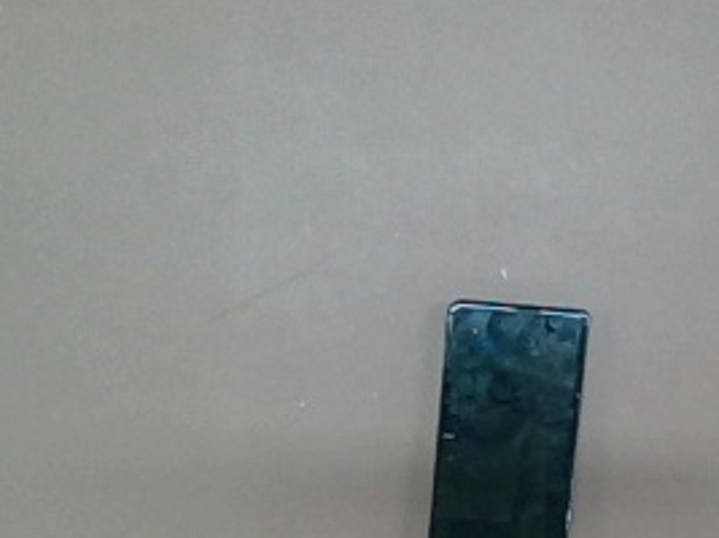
Prompt: Check whether the distance from the camera to point (149, 447) is below 10 inches.
[A] Yes [B] No
Response: [B]

Prompt: How far is point (170, 17) from where the picture was taken?
[A] 22 inches [B] 12 inches [C] 6 inches
Response: [A]

Prompt: is point (214, 391) closer than 9.2 inches to the camera
[A] No [B] Yes
Response: [A]

Prompt: How far back from the lens is point (688, 523)?
[A] 4 inches [B] 9 inches [C] 20 inches [D] 2 inches
Response: [C]

